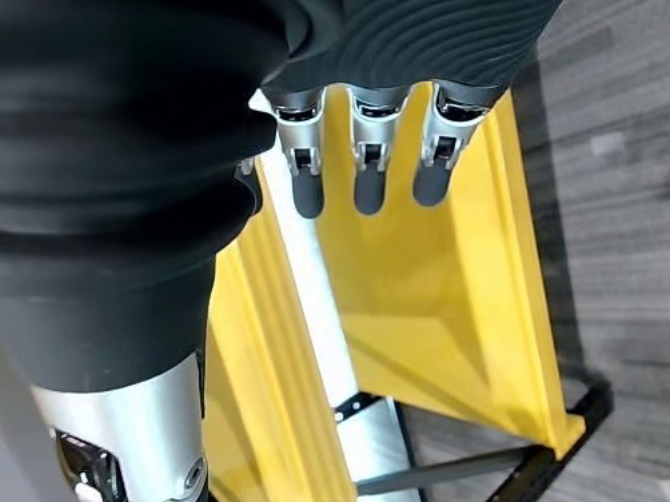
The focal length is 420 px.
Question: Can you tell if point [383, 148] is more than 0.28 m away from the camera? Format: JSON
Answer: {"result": false}

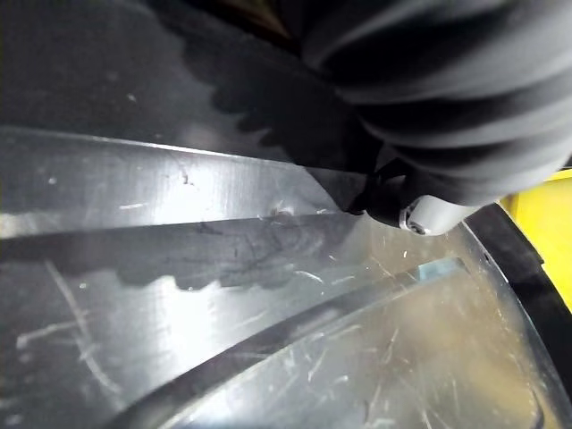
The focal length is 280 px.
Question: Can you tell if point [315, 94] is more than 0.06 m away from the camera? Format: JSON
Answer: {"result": true}

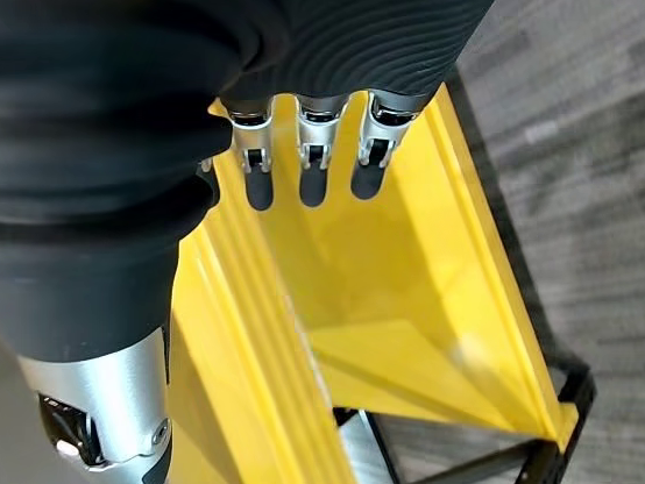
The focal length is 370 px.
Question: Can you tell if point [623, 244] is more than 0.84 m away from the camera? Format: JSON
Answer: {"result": false}

